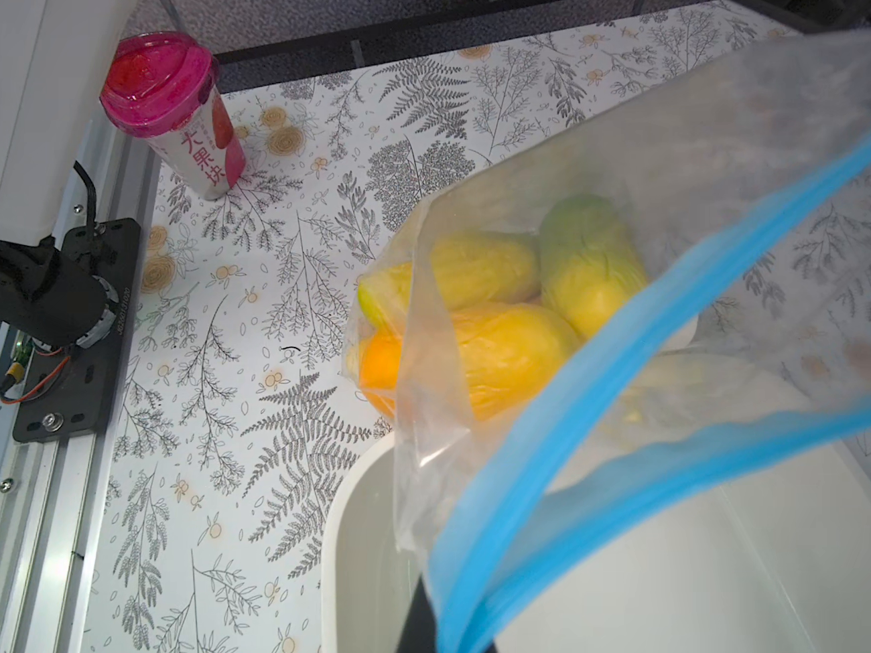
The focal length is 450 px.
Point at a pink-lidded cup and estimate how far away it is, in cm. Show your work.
Location: (161, 82)
Edges: (150, 145), (215, 67)
Apparent size = √((215 - 150)² + (145 - 67)²) = 102 px
Actual size ≈ 8.2 cm
Distance from the camera = focal length · actual size / apparent size = 450 · 8.2 / 102 = 36.2 cm
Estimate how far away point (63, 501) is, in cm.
33.1
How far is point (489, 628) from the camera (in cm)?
7.5
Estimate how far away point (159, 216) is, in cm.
44.1
